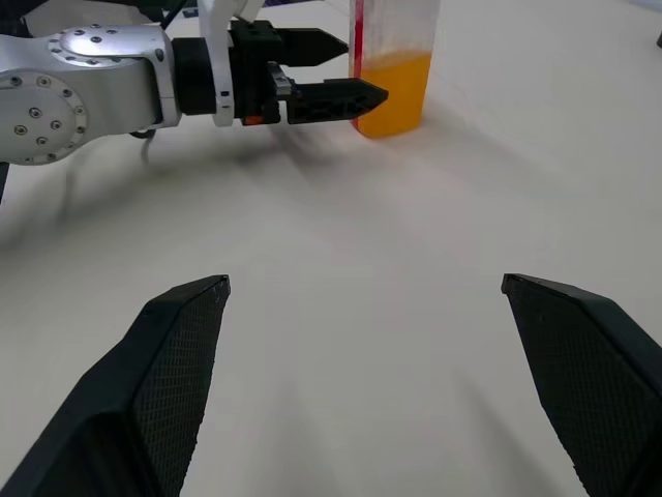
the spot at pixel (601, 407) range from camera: 6.7 cm
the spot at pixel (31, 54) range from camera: 23.6 cm
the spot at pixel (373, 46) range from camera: 29.0 cm
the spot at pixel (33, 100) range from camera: 23.5 cm
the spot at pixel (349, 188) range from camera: 29.5 cm
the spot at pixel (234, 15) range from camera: 27.0 cm
